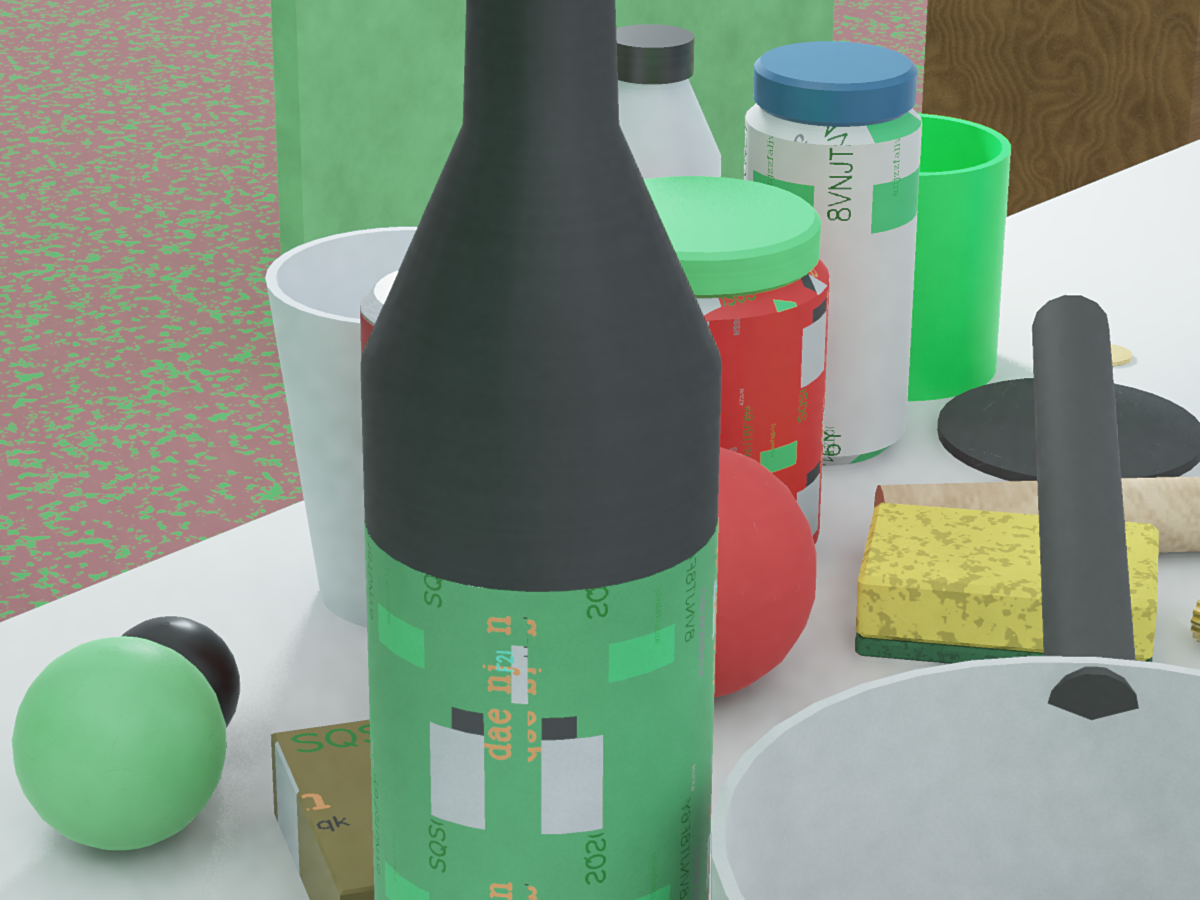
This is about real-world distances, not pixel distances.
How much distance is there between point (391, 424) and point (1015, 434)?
19.13 inches

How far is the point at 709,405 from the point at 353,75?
223.1 cm

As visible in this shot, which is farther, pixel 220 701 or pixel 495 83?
pixel 220 701

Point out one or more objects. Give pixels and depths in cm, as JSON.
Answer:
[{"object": "ball", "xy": [119, 743], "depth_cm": 76.1}]

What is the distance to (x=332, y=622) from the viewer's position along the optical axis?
36.14 inches

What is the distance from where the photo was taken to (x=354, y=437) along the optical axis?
88.0 cm

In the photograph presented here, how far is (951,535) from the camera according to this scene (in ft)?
3.006

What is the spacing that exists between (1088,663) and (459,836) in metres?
0.161

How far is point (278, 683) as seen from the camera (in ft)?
2.890

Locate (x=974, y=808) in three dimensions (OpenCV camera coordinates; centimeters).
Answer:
(8.9, 8.6, 70.4)

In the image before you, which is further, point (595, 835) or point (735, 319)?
point (735, 319)

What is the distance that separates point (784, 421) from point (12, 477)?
6.016 ft

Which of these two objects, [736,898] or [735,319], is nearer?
[736,898]

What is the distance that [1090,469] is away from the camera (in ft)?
2.490

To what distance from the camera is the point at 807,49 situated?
1.012 metres

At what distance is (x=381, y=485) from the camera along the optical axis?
61.1 cm

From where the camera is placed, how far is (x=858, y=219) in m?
0.990

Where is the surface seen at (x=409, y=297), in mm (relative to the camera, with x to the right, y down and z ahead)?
(-39, -31, 600)
